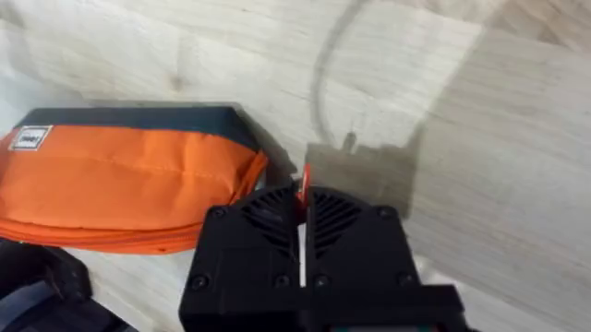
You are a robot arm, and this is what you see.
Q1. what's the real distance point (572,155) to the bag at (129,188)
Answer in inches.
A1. 9.3

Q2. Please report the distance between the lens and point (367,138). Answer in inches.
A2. 7.8

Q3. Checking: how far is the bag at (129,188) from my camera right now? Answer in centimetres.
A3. 20.6

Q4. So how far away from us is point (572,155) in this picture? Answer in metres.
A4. 0.158

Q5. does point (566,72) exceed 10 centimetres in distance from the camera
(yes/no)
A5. Yes.

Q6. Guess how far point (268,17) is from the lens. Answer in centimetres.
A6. 19.3

